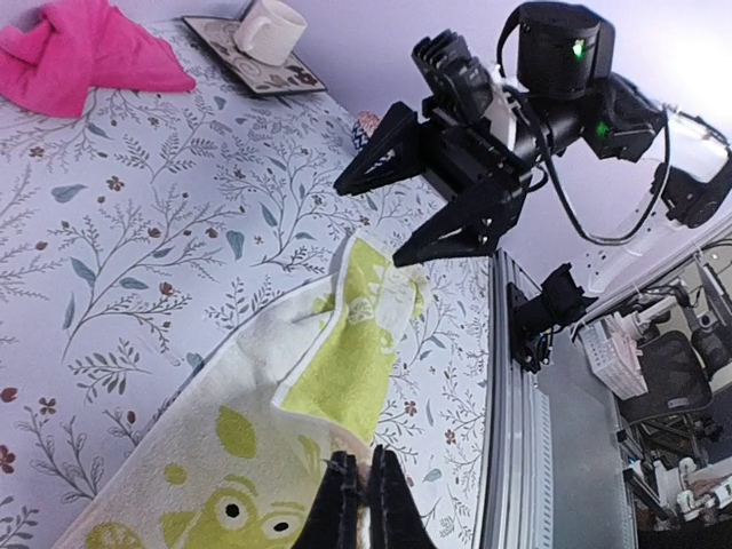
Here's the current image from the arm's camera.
The camera is separated from the point at column 510, row 509 by 379 mm.
The camera is separated from the point at column 525, row 503 by 400 mm.
The camera is separated from the point at column 555, row 398 by 607 mm.
The camera is separated from the point at column 668, row 429 by 2207 mm.
The camera is separated from the point at column 96, row 84 by 318 mm.
The camera is separated from the point at column 315, row 245 by 420 mm.
Measured from the camera, the point at column 256, row 254 is 356 mm away.
The direct distance between the point at column 668, row 429 and the point at column 256, row 254 works out to 3340 mm.
